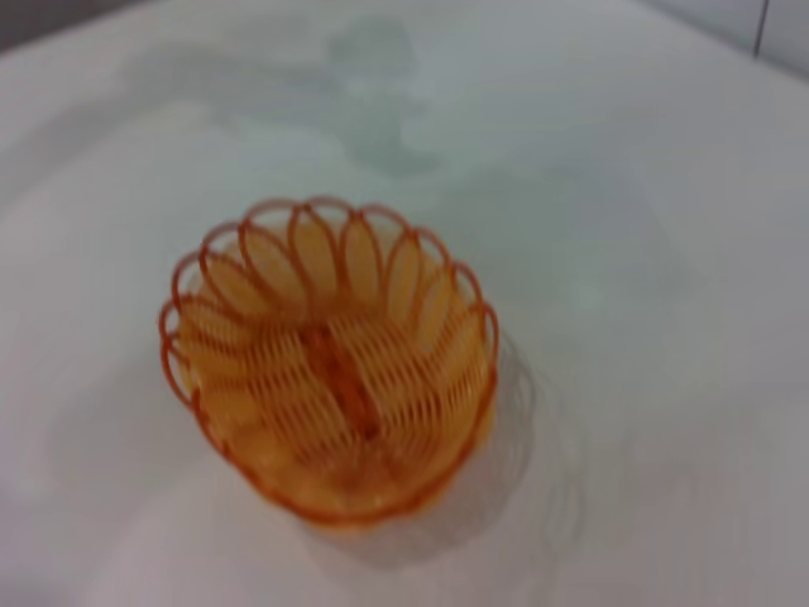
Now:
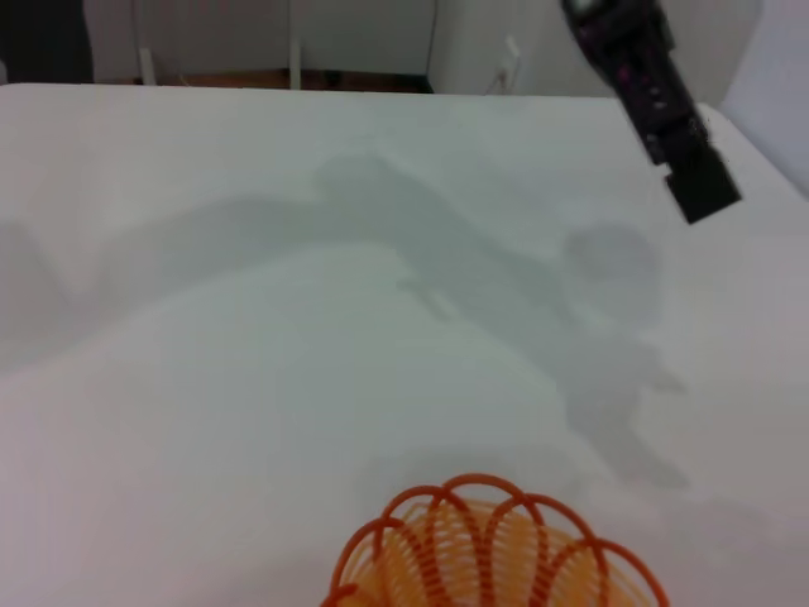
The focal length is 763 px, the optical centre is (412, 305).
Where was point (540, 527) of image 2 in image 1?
[321, 223]
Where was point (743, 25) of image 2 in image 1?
out of view
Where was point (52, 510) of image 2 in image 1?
out of view
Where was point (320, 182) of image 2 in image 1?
[122, 79]
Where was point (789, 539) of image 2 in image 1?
[541, 185]
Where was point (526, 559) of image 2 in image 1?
[321, 248]
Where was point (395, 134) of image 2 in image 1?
[177, 20]
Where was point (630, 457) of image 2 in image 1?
[414, 177]
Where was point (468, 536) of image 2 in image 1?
[277, 250]
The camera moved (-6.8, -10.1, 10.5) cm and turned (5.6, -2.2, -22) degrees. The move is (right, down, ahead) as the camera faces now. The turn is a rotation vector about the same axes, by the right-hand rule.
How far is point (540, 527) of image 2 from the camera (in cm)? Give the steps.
Match in image 1: (321, 223)
Lens distortion: small
With the camera's turn undone = (321, 223) rotated by (-5.6, 2.2, 22) degrees = (373, 274)
Parallax in y = 274 − 527 = -253 px
Pixels from centre = 274 − 305 = -31 px
Depth = (focal length × move down − pixels from centre × move ahead) ÷ parallax = (763 × (-10.1) − (-31) × 10.5) ÷ (-253) = (-7706.3 − (-325.5)) ÷ (-253) = -7380.8 ÷ (-253) = 29.2 cm
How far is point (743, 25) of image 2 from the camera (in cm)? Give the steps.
Match in image 1: out of view, so can't triangulate
Estimated depth ≈ 66.9 cm
